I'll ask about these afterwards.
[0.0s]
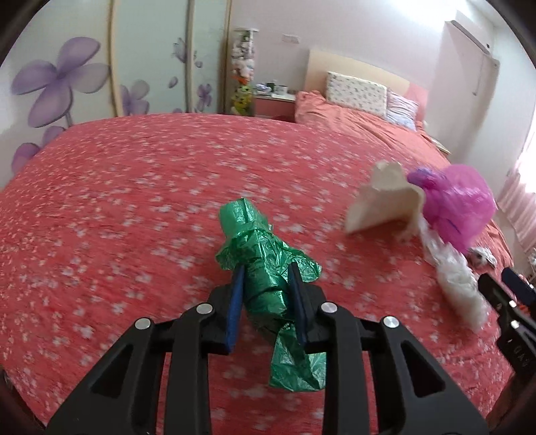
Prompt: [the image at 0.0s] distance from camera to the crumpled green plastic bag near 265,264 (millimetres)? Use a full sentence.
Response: The estimated depth of the crumpled green plastic bag near 265,264 from the camera is 115 millimetres.

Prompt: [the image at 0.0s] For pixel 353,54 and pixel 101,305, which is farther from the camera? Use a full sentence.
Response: Between pixel 353,54 and pixel 101,305, the more distant from the lens is pixel 353,54.

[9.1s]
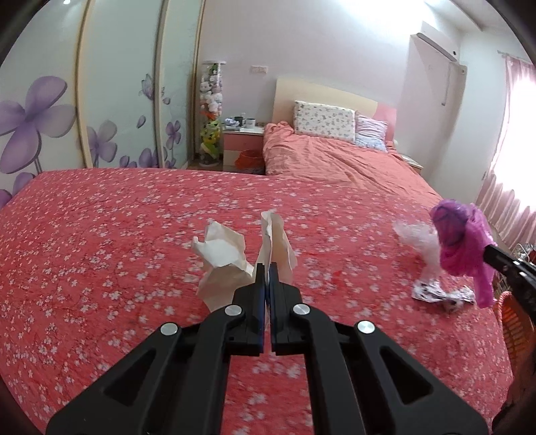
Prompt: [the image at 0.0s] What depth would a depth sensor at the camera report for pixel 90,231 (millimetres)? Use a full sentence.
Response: The depth of pixel 90,231 is 155 millimetres.

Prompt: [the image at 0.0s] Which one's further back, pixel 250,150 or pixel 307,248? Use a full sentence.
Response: Of the two, pixel 250,150 and pixel 307,248, the farther is pixel 250,150.

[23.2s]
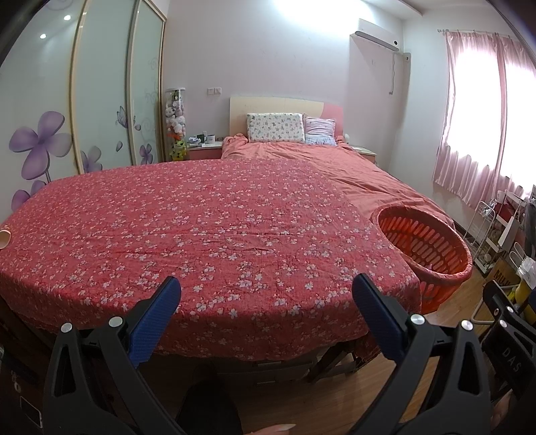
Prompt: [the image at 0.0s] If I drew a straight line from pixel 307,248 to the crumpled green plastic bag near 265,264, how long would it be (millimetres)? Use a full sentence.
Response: Pixel 307,248 and the crumpled green plastic bag near 265,264 sit about 75 millimetres from each other.

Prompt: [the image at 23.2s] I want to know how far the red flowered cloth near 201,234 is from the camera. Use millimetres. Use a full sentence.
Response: From where the picture was taken, the red flowered cloth near 201,234 is about 303 millimetres away.

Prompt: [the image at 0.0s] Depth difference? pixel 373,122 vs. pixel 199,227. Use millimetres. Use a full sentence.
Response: From the viewpoint, pixel 373,122 is farther than pixel 199,227 by approximately 1306 millimetres.

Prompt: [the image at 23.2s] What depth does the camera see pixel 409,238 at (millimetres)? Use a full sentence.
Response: The camera sees pixel 409,238 at a depth of 482 millimetres.

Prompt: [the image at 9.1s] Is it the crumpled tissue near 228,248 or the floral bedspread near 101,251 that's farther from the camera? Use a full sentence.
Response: Comparing the crumpled tissue near 228,248 with the floral bedspread near 101,251, the object at greater depth is the floral bedspread.

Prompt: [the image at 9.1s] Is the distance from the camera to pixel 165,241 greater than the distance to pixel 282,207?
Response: nope

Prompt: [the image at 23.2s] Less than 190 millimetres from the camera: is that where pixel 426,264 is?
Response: nope

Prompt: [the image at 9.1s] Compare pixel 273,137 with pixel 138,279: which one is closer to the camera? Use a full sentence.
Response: When pixel 273,137 and pixel 138,279 are compared by distance to the camera, the closer is pixel 138,279.

